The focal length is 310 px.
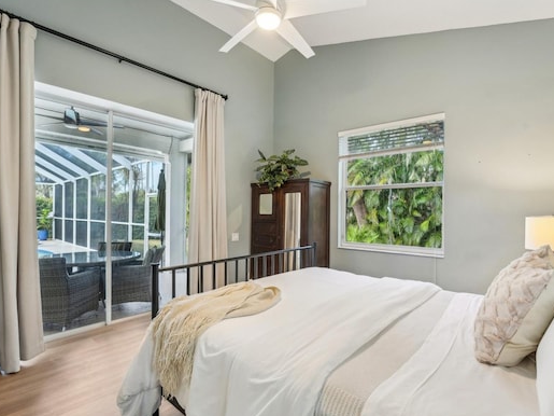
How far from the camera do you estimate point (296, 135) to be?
4.44m

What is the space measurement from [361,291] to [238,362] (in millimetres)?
1003

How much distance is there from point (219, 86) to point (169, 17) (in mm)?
882

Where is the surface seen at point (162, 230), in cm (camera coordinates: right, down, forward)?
(-136, 27, 383)

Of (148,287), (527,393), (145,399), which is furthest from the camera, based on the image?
(148,287)

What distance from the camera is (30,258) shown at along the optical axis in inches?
100

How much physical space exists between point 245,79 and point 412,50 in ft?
7.11

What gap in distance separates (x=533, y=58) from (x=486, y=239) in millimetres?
1720

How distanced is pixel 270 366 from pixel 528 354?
930 mm

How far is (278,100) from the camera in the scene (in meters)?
4.71

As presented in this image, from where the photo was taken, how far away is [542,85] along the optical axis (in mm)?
2701

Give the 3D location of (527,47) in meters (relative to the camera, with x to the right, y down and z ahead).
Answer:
(2.32, -1.48, 2.77)

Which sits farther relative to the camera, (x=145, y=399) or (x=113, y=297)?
(x=113, y=297)

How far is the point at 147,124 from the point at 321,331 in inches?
128

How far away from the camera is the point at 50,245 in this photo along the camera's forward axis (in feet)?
9.81

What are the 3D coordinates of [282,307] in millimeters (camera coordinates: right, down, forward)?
(33, 543, 1691)

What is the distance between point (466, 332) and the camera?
4.50 feet

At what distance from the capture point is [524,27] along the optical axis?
2784 mm

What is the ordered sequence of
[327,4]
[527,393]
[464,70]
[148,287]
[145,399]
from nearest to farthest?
[527,393] < [145,399] < [327,4] < [464,70] < [148,287]

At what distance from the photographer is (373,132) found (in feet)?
12.3

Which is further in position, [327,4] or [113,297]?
[113,297]

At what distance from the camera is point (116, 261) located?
346cm

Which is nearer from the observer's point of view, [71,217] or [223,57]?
[71,217]
